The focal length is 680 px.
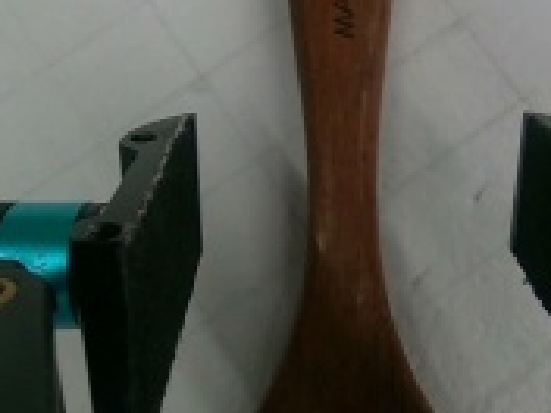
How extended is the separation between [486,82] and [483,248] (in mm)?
31

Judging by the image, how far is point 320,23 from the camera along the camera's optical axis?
4.65 inches

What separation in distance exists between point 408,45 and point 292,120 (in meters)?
0.03

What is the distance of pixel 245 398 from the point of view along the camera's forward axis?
125mm

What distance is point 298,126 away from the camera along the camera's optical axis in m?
0.13

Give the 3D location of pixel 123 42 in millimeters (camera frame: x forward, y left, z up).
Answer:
(132, 30, 32)

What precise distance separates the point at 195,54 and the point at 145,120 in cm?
1.6

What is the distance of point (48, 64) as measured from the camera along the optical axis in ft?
0.43

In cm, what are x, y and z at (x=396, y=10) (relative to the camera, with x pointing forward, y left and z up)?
(12.9, -2.4, 3.8)

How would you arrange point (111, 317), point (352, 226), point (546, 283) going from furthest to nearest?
1. point (352, 226)
2. point (546, 283)
3. point (111, 317)

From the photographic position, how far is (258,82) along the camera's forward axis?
0.13 metres

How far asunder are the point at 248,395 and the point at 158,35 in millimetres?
70

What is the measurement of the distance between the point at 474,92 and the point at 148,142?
0.07 meters

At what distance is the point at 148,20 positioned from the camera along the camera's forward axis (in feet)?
0.43

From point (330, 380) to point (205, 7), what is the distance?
74 mm

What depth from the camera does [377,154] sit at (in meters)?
0.12

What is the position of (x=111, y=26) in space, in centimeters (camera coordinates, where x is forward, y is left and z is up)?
(13.2, 3.2, 3.6)

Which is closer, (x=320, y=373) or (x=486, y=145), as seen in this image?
(x=320, y=373)

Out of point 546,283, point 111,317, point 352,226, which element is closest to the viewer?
point 111,317

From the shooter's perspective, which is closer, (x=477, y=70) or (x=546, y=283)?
(x=546, y=283)

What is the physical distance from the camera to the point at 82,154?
0.429 ft

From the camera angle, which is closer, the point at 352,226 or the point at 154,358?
the point at 154,358

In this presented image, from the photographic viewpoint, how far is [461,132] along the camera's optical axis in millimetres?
127
